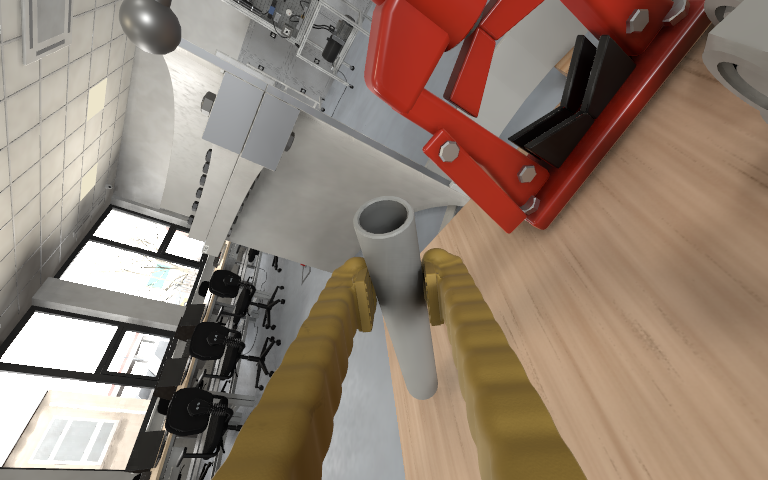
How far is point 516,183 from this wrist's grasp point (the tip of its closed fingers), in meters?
0.16

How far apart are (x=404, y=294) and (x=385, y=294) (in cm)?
1.2

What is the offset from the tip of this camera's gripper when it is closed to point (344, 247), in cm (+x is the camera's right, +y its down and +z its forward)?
(-33.4, 3.2, 254.8)

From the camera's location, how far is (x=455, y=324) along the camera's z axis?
5.52 inches

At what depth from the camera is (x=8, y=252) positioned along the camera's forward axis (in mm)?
4729

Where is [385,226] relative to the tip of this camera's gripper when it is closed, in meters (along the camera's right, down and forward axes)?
(-0.009, -0.038, -0.021)

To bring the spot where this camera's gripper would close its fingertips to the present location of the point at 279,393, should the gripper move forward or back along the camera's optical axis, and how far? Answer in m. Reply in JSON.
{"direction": "back", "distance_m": 0.126}

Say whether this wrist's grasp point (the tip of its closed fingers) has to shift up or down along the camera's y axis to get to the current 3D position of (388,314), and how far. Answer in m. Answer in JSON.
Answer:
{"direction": "down", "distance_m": 0.022}

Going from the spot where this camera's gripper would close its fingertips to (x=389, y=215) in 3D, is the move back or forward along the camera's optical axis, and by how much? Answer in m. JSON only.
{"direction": "back", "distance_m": 0.028}

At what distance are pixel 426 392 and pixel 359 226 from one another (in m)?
0.23

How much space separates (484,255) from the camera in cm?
39.1

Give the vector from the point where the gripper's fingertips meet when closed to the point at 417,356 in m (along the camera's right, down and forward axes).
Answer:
(0.017, 0.066, 0.046)

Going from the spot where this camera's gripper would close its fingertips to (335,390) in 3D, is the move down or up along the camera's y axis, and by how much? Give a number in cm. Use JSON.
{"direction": "down", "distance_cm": 2.8}

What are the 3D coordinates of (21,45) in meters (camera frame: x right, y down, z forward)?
(-3.748, -2.011, 3.504)

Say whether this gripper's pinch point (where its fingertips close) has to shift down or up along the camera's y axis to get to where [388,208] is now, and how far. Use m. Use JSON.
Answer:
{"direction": "up", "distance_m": 0.048}

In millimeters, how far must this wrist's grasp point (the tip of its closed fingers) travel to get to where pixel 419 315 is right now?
28

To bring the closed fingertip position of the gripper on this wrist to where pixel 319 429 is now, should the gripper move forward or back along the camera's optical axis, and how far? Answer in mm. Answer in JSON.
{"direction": "back", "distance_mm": 124}

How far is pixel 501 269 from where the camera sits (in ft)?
1.19

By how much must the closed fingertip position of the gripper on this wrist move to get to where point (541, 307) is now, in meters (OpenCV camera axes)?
(0.133, 0.031, 0.077)

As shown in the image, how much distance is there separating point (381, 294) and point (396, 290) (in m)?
0.01
